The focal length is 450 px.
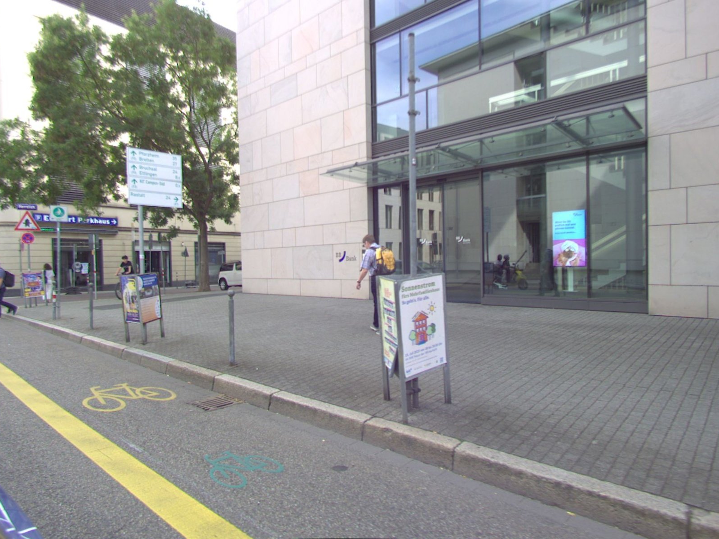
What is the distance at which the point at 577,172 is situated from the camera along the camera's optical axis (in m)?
25.9

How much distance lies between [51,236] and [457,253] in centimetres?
2683

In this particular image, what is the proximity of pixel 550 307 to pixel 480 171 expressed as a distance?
3613 millimetres

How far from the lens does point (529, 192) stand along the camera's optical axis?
98.4ft

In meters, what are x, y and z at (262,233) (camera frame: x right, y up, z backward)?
(-3.71, 1.34, -17.00)

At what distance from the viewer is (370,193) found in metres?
13.6

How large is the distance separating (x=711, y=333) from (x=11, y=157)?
23286 mm

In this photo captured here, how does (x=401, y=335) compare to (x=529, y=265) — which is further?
(x=529, y=265)

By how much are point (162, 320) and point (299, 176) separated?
826 cm

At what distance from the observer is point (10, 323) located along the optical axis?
12.9m

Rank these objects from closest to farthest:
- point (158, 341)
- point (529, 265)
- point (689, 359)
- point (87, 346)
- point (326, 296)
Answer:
point (689, 359) → point (158, 341) → point (87, 346) → point (326, 296) → point (529, 265)

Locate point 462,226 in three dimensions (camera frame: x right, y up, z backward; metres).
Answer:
(7.33, 3.01, -32.13)

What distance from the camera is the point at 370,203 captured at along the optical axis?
533 inches

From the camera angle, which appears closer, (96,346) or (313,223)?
(96,346)

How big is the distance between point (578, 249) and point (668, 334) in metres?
20.8

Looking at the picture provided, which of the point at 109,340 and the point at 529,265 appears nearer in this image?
the point at 109,340

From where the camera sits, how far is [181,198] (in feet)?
28.2

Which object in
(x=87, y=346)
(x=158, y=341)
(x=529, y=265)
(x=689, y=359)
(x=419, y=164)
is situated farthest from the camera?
(x=529, y=265)

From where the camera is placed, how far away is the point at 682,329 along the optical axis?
24.1 ft

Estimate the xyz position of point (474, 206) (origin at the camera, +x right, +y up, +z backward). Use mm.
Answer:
(7961, 4220, -31279)

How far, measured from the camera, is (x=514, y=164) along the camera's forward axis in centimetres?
1067

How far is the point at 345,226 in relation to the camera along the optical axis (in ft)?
46.3

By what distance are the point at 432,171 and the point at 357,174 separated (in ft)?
8.74
